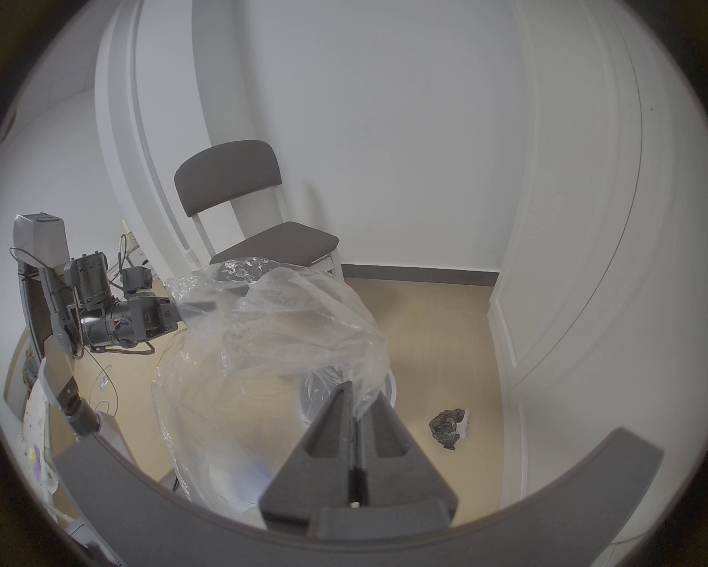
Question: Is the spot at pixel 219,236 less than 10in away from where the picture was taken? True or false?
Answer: false

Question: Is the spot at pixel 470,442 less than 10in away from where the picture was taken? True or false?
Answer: false

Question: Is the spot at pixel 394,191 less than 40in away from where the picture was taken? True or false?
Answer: true

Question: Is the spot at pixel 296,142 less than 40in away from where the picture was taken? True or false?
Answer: true

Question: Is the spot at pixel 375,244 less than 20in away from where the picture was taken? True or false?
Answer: false

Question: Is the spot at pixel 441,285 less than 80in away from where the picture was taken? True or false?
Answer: true

